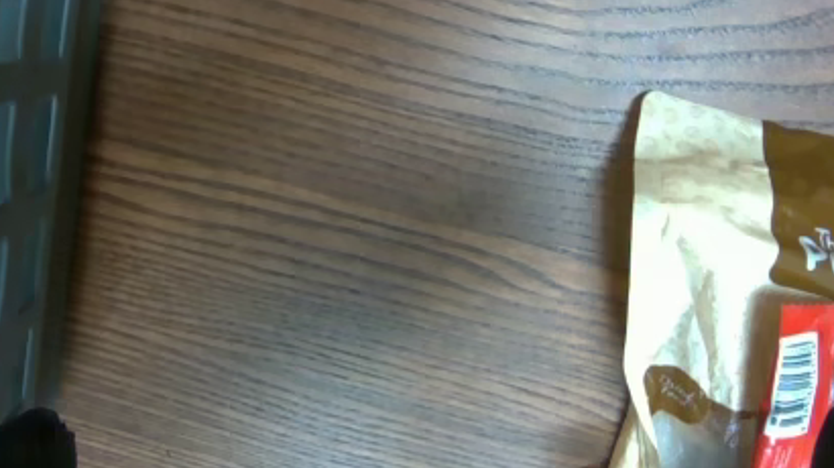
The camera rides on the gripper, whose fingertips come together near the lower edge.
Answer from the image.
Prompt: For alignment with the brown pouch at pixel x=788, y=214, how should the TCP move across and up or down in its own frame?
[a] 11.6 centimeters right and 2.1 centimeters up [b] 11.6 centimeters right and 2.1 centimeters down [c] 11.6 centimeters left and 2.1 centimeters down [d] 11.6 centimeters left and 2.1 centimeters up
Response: b

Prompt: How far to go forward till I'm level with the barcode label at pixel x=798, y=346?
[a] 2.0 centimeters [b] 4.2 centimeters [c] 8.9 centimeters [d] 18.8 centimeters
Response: c

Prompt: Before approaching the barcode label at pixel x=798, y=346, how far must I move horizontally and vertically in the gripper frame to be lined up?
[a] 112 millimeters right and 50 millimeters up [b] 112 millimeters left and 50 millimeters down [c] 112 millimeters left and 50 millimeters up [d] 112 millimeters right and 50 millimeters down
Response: d

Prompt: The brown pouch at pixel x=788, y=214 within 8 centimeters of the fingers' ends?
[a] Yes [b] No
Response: b

